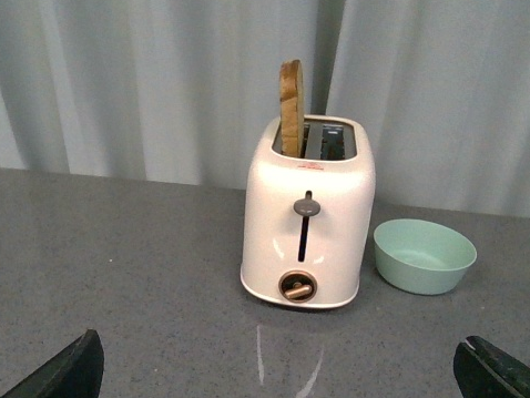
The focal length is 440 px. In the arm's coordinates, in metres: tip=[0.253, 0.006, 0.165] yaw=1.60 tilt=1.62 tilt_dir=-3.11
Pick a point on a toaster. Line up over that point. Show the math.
Toaster: pixel (308, 202)
Where the gripper would land: below the image
Gap right in the image ≈ 0.058 m
Gap up in the image ≈ 0.285 m
Image right, in the arm's axes = (cos(yaw), sin(yaw)) = (cos(1.60), sin(1.60)) = (-0.029, 1.000)
Image up, in the arm's axes = (-sin(yaw), cos(yaw)) = (-1.000, -0.029)
Move = gap right · image right + gap up · image up = 0.058 · (-0.029, 1.000) + 0.285 · (-1.000, -0.029) = (-0.287, 0.050) m
Goal = tip + move = (0.253, 0.006) + (-0.287, 0.050) = (-0.034, 0.056) m
Length of the move = √((-0.287)² + 0.050²) = 0.291 m
Lined up before the move (within 0.02 m)? 0.291 ≥ 0.02, so no
